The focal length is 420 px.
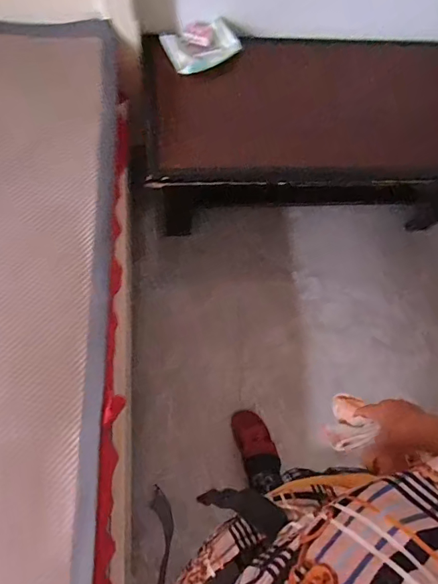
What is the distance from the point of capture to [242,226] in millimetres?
1462

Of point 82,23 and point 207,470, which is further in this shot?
point 207,470

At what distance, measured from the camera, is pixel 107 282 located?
923 mm

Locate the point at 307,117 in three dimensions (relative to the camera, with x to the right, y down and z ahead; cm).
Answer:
(31.3, -62.0, 150.6)

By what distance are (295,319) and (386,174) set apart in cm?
64.4

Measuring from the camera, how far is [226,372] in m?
1.379

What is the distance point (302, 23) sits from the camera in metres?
1.385

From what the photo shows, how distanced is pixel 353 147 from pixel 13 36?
3.649ft

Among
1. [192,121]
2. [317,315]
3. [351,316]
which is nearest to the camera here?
[192,121]

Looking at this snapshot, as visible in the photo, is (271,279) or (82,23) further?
(271,279)

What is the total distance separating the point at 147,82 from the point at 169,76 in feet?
0.258

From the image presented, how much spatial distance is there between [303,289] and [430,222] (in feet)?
1.881

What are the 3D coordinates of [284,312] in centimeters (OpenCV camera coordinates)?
(22.3, 6.9, 143.4)

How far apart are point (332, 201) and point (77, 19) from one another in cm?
97.5

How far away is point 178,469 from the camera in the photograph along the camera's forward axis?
120.3 cm

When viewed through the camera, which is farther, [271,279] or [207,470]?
[271,279]

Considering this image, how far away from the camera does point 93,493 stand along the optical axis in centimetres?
77.6

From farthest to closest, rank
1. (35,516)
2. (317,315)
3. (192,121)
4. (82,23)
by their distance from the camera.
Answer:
(317,315)
(192,121)
(82,23)
(35,516)

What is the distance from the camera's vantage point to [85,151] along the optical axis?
1.097 meters

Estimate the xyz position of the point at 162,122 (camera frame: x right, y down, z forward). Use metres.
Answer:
(-0.163, -0.487, 1.221)

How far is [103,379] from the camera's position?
846 mm

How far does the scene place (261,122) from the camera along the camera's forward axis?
1465 mm

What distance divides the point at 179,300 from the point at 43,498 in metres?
0.707
